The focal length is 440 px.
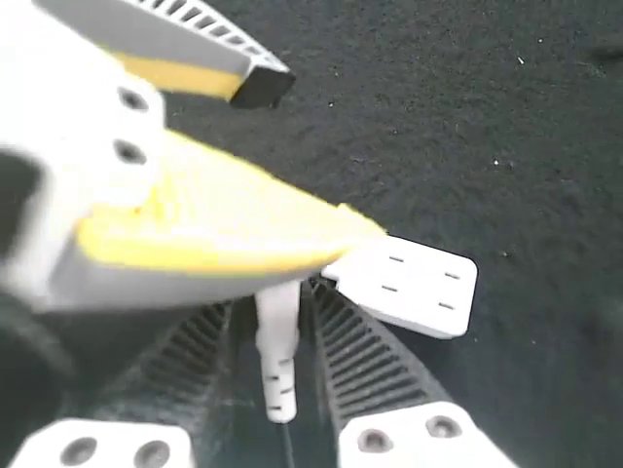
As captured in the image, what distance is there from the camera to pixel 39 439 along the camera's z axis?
71mm

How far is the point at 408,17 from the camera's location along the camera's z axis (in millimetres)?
231

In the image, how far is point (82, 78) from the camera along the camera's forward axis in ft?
0.163

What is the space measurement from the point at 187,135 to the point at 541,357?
0.174 meters

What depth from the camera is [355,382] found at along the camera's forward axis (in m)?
0.088

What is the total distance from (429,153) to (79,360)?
16.8 cm

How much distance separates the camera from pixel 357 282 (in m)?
0.162

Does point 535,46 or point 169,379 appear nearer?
point 169,379

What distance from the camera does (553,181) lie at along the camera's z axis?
0.678 feet

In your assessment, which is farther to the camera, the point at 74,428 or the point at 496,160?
the point at 496,160

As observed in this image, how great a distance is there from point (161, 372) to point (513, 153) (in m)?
0.187

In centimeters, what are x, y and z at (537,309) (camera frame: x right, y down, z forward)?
(9.6, 3.4, 18.5)

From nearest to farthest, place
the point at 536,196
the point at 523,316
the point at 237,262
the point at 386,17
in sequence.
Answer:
the point at 237,262
the point at 523,316
the point at 536,196
the point at 386,17

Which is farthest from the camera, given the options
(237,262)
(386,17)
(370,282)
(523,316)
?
(386,17)

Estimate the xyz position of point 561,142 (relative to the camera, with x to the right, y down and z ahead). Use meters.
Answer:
(0.123, -0.041, 0.215)

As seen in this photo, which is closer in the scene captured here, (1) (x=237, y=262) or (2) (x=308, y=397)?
(1) (x=237, y=262)

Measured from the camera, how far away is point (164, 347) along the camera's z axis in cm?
9.5

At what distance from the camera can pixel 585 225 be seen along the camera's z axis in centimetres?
20.1

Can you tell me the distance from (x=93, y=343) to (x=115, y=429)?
101mm

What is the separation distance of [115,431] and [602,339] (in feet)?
0.622

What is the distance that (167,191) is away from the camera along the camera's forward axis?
0.061 m

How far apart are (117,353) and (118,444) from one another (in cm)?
10.0

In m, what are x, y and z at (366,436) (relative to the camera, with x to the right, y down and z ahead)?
(0.010, 0.036, 0.076)
